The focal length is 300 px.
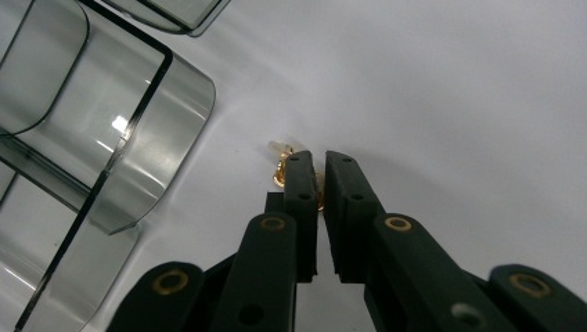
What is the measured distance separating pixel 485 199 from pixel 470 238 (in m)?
0.015

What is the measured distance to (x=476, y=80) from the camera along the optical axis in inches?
4.27

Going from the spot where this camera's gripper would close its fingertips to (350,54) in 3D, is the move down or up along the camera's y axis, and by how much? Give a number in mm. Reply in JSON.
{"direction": "up", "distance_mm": 48}

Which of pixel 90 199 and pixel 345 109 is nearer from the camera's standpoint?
pixel 90 199

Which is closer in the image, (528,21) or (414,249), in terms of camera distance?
(414,249)

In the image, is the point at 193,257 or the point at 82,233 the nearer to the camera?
the point at 82,233

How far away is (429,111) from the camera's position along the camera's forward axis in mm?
110

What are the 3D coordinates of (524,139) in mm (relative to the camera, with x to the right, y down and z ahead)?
(83, -10, 108)

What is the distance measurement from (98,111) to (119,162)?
6.0cm

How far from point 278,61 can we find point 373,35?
0.119ft

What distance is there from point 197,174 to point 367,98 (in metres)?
0.072

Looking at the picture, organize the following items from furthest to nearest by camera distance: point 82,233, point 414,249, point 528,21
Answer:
point 528,21 > point 82,233 > point 414,249

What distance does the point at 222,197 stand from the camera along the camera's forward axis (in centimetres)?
12.0

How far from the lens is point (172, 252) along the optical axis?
12.3cm

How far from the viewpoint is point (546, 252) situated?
10.9cm

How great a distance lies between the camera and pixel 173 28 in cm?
7.5

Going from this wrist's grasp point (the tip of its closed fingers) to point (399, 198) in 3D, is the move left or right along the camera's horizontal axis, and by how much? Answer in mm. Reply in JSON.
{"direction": "right", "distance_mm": 31}

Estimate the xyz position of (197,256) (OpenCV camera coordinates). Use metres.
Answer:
(-0.039, 0.037, 0.122)

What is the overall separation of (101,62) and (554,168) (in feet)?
0.581

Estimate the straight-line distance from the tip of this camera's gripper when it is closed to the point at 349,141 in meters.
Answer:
0.020

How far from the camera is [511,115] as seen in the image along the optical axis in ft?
0.354

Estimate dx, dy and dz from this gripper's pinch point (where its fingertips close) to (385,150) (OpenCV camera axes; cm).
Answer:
(2.6, -1.2, 0.0)

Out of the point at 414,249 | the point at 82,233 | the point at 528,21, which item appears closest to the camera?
the point at 414,249

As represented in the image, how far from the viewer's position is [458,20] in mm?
108

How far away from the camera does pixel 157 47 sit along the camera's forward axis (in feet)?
0.244

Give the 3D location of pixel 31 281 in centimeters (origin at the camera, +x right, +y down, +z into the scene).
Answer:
(-11.3, 5.0, 12.9)
